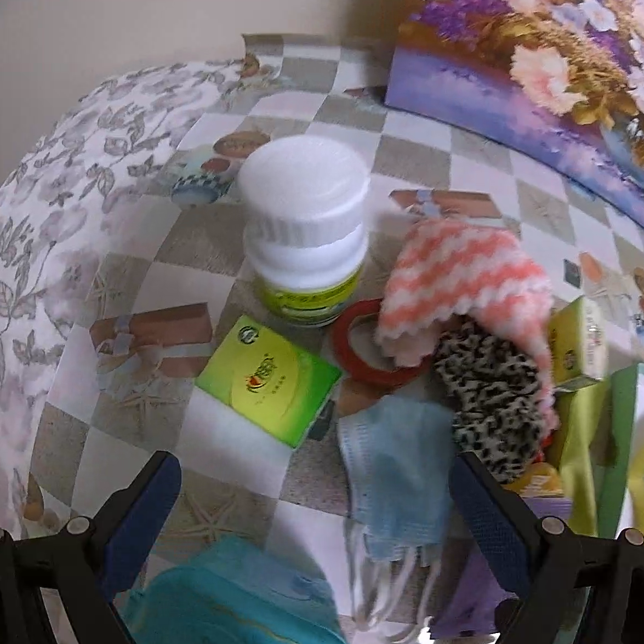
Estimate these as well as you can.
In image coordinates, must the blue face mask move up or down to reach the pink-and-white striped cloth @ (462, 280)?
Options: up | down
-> up
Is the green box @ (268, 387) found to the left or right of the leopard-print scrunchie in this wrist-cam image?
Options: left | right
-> left
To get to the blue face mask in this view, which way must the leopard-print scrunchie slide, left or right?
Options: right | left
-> left
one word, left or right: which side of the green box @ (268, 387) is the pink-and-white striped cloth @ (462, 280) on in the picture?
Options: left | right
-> right
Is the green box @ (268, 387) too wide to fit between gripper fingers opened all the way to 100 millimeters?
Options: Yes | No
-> No
